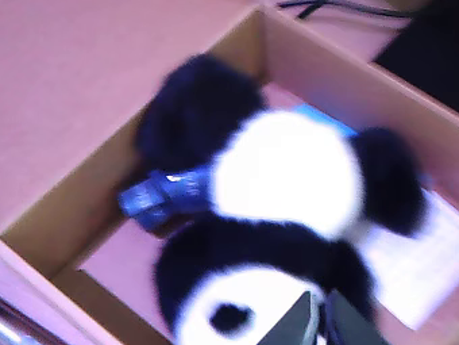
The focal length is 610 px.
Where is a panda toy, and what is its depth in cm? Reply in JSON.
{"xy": [273, 184], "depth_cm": 30.4}
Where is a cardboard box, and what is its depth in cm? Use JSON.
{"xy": [30, 39], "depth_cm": 38.0}
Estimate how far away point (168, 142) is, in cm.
32.2
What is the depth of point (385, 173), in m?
0.352
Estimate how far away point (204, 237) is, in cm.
31.1
